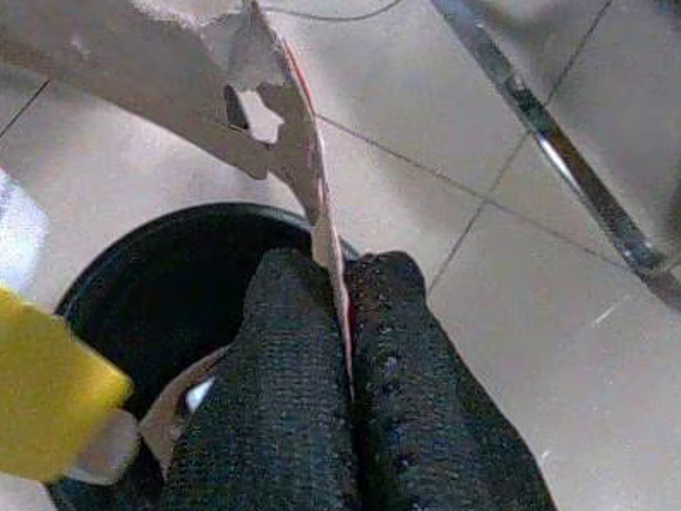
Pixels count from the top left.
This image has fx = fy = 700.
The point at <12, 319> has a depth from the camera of 5 in.
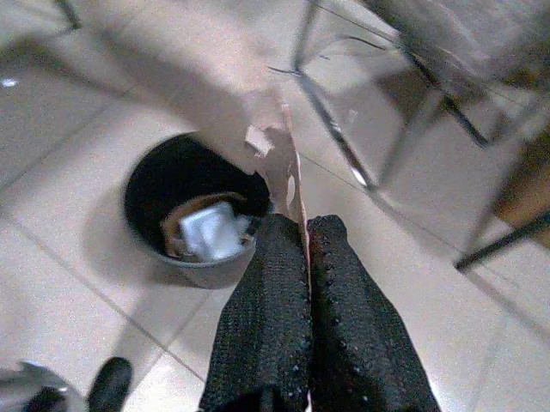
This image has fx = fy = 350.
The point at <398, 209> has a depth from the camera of 35 in.
